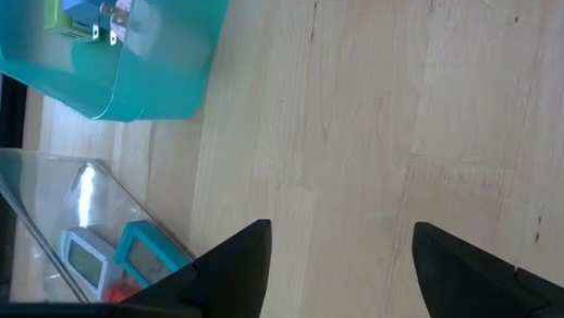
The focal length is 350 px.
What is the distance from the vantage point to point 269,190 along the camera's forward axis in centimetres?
21.7

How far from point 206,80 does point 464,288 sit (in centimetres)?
21.0

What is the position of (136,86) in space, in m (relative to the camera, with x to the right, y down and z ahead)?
(-0.079, -0.039, 0.199)

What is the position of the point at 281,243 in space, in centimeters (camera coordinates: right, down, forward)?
(0.0, 5.1, 21.1)

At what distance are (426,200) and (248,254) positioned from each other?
0.386 ft

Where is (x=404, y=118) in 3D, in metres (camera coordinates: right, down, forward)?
(0.062, -0.021, 0.176)

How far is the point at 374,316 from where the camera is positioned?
18.0 centimetres

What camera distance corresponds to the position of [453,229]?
161mm

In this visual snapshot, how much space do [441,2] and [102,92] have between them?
24.3cm

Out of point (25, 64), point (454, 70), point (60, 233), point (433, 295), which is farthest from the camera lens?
point (60, 233)

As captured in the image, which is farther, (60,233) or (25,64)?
(60,233)

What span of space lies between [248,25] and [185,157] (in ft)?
0.326

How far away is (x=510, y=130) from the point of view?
15.1 centimetres

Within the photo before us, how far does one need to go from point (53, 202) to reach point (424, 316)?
1.048 feet

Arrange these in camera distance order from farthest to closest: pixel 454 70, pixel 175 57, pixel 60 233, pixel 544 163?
pixel 60 233 → pixel 175 57 → pixel 454 70 → pixel 544 163

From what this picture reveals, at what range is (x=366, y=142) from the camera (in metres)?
0.186

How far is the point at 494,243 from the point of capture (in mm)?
152

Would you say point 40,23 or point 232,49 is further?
point 40,23

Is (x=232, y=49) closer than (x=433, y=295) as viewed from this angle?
No

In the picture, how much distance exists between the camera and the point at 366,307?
18.2cm

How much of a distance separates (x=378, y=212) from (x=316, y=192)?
0.038m

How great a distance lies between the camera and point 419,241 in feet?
0.315

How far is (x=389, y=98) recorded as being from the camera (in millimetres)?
180
